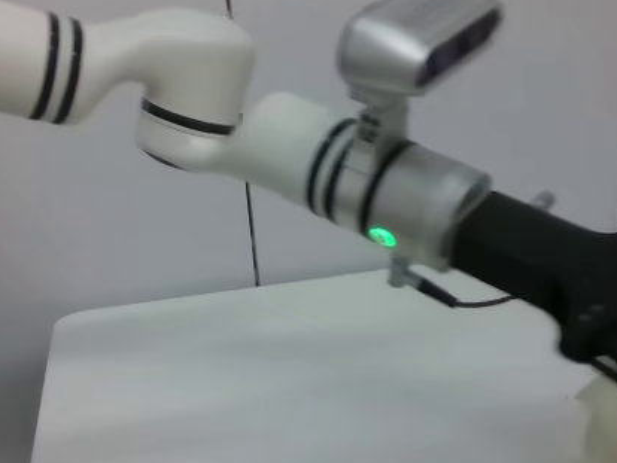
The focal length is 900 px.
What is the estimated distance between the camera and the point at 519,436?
1.924 ft

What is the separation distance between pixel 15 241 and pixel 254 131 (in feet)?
1.405

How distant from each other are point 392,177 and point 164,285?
0.471 metres

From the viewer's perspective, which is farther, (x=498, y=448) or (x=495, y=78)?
(x=495, y=78)

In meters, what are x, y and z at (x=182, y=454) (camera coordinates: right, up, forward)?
(-0.084, -0.149, 0.597)

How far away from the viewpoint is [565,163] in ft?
3.049

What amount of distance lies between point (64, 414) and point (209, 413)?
109mm

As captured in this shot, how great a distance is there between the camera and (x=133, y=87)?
83.0 cm

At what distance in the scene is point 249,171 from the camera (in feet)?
1.684

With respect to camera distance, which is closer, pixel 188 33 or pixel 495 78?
pixel 188 33

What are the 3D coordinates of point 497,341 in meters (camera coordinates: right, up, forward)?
(0.155, -0.090, 0.732)

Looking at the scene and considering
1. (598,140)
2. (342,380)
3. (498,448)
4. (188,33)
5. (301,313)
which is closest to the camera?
(188,33)

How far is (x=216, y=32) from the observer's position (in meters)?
0.503

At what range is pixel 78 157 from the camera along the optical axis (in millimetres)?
840

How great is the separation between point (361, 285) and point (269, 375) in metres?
0.207

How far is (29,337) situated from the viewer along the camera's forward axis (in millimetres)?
883

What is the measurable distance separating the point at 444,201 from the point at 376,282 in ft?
1.445

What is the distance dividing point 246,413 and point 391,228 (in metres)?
0.236

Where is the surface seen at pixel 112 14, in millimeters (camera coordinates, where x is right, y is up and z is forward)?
(-170, 188, 809)

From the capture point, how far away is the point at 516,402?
0.632m

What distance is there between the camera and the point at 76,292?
87.8cm

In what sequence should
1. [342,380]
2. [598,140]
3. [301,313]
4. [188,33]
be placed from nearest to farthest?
[188,33]
[342,380]
[301,313]
[598,140]
